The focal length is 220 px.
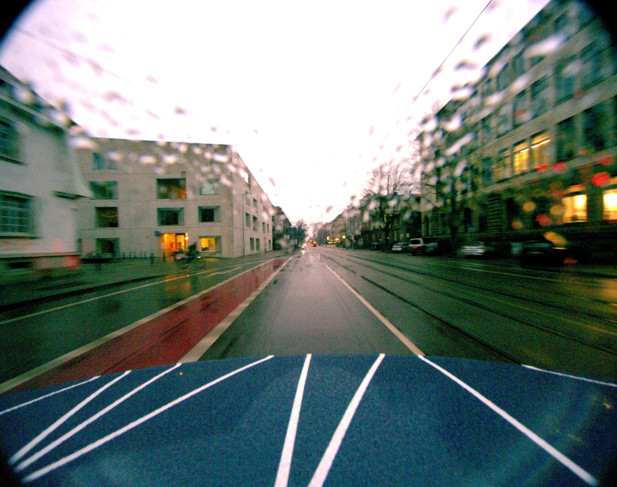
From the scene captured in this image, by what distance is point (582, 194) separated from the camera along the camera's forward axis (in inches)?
596

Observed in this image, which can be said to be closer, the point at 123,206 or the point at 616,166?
the point at 616,166

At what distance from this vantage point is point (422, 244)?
82.3ft

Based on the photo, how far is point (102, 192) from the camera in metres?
27.8

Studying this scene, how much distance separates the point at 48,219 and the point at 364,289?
15.2m

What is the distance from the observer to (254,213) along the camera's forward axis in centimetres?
3630

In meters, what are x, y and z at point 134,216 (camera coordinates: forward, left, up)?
(25.86, 20.87, 3.44)

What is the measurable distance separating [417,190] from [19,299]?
2704 centimetres

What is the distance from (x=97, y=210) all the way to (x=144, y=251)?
299 inches

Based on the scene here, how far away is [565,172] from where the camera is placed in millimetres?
16120

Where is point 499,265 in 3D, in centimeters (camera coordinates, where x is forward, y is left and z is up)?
(1524, -1332, -135)

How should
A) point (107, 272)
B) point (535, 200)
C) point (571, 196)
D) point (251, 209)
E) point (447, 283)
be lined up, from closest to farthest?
point (447, 283) → point (107, 272) → point (571, 196) → point (535, 200) → point (251, 209)

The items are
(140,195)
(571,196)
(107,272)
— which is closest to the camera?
(107,272)

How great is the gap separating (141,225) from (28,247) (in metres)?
17.9

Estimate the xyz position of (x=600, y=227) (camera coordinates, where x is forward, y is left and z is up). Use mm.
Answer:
(14235, -19113, 1207)

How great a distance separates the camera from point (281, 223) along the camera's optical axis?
66282mm

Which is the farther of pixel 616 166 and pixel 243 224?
pixel 243 224

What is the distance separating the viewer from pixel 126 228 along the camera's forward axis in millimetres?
25846

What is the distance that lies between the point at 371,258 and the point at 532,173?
15.3 m

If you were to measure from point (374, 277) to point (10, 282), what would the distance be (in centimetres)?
1578

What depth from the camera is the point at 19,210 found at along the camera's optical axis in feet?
31.4

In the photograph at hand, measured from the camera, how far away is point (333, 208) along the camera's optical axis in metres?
24.3

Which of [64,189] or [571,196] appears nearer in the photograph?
[64,189]
